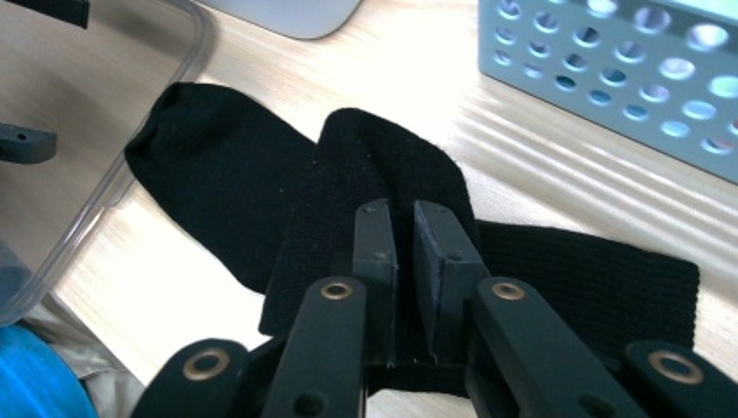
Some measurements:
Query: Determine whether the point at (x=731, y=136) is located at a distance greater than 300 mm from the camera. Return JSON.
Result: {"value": false}
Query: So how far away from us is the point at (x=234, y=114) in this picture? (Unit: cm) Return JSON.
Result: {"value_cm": 21.6}
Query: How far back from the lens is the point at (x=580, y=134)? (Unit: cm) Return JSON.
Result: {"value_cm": 17.8}
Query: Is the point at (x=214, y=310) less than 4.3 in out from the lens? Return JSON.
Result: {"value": false}
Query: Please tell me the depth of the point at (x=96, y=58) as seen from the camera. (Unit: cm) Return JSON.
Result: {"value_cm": 26.7}
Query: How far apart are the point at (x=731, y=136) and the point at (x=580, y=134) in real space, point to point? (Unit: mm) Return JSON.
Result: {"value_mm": 53}
